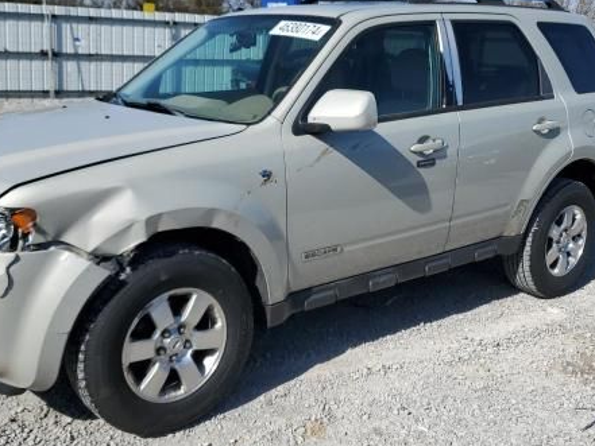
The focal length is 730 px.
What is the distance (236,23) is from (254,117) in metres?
1.15

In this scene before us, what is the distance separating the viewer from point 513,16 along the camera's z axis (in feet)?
15.7

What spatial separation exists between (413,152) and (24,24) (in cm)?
1612

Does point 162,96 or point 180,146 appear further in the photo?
point 162,96

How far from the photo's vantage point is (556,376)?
4110 mm

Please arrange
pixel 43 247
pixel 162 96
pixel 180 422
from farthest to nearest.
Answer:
pixel 162 96
pixel 180 422
pixel 43 247

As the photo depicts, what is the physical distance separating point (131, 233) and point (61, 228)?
0.93 feet

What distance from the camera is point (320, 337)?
4448mm

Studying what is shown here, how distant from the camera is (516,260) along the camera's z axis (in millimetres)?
5081

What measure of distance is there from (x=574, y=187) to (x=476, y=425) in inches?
89.9

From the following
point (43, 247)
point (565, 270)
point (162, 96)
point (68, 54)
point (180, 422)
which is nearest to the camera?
point (43, 247)

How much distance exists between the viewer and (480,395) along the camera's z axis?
3.84 meters

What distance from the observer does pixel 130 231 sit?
9.62 ft

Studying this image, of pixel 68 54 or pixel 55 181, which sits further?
pixel 68 54

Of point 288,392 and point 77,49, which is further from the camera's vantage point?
point 77,49

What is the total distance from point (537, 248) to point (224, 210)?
8.75 ft

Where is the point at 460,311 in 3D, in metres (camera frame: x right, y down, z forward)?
(1.10, 0.60, 5.00)

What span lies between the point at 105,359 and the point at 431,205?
2046 millimetres

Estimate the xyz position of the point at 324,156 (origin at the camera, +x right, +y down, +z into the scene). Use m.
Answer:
(0.13, -0.32, 3.58)

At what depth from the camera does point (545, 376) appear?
410cm

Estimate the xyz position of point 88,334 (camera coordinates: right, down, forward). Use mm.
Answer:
(-853, 457, 2929)

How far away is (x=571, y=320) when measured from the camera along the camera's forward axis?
195 inches

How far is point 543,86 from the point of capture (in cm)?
485
